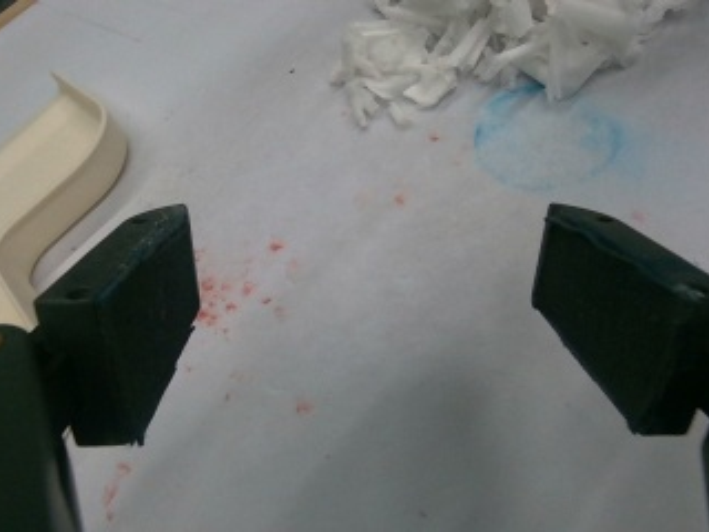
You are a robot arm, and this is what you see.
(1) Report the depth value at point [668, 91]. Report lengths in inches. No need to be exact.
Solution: That's 6 in.
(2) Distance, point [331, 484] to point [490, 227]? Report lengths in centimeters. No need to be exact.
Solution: It's about 9 cm.
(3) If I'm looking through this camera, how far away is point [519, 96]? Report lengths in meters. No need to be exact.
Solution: 0.17 m.
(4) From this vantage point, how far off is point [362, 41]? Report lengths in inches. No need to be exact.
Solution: Around 8 in.
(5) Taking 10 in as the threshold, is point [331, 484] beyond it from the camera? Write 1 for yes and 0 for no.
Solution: 0
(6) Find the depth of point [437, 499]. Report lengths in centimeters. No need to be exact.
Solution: Somewhere near 12 cm.
